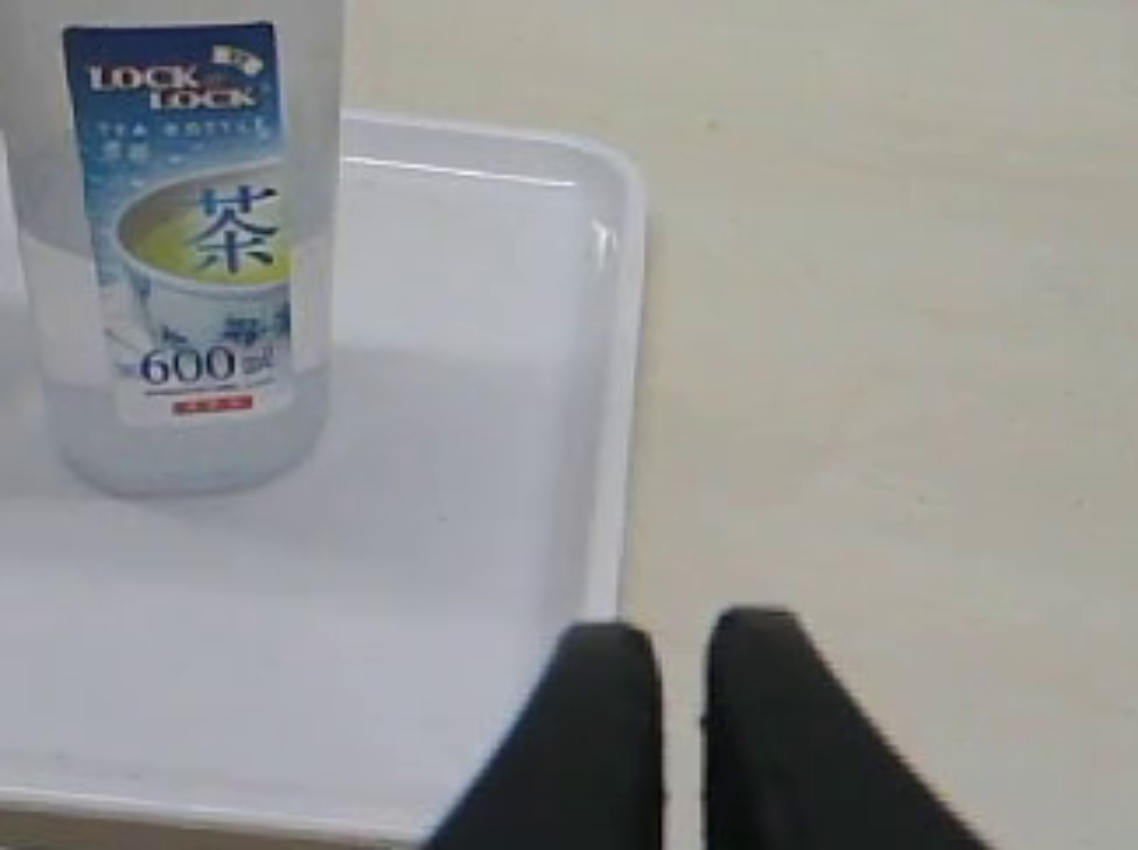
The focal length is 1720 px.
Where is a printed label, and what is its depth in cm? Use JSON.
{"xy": [176, 110], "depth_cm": 31.7}
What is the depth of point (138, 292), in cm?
34.6
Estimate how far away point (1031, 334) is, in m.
0.488
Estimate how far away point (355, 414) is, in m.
0.425
